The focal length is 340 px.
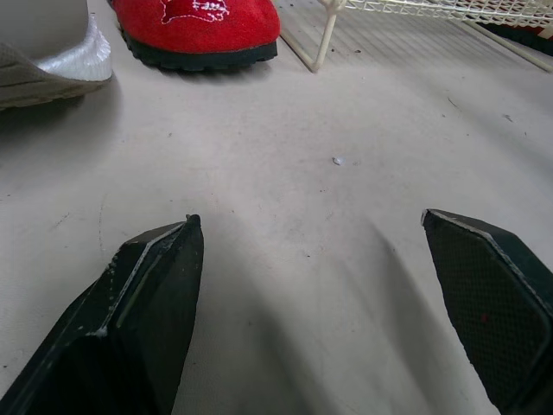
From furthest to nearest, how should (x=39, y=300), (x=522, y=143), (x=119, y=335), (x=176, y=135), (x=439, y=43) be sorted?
(x=439, y=43)
(x=522, y=143)
(x=176, y=135)
(x=39, y=300)
(x=119, y=335)

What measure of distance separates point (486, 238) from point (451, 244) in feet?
0.05

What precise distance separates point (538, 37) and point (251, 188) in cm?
35.3

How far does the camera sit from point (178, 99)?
0.15 m

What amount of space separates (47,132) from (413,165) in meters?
0.15

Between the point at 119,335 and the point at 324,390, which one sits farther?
the point at 324,390

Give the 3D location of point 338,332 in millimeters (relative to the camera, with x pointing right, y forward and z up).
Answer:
(17, 96, -36)

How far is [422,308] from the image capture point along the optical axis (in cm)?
10.6

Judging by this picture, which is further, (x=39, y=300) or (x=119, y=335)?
(x=39, y=300)

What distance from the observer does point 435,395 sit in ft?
0.29

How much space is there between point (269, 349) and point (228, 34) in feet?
0.47

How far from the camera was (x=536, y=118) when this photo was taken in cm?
21.7

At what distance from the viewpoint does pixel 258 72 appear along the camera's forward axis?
18.4 centimetres

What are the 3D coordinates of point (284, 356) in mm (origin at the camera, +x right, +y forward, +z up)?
(2, 89, -40)

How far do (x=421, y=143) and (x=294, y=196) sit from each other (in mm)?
82

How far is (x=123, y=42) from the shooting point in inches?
6.94

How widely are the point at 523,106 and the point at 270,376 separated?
0.797 ft

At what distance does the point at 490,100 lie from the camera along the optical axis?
0.22 m

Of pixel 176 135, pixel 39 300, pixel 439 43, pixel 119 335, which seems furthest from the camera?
pixel 439 43

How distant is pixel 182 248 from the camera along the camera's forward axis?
0.281ft

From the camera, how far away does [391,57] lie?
0.772 ft

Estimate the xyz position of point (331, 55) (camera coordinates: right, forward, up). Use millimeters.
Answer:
(34, 219, 98)

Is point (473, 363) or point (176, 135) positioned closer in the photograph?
point (473, 363)
